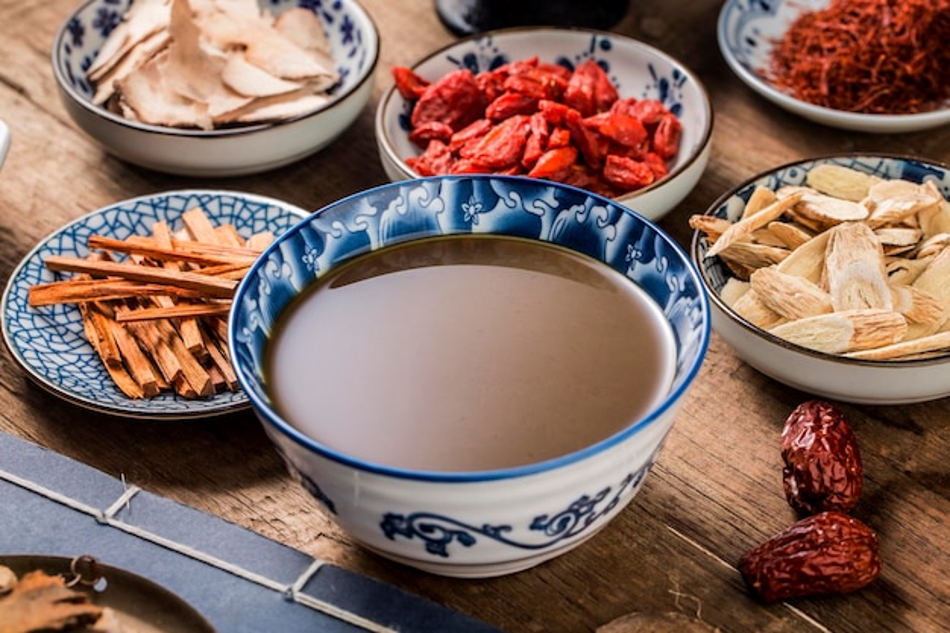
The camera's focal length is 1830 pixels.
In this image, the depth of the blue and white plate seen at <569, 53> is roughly 600 mm.
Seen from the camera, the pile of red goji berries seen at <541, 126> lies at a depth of 540 mm.
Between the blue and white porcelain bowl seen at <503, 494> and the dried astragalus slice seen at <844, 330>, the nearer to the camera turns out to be the blue and white porcelain bowl.
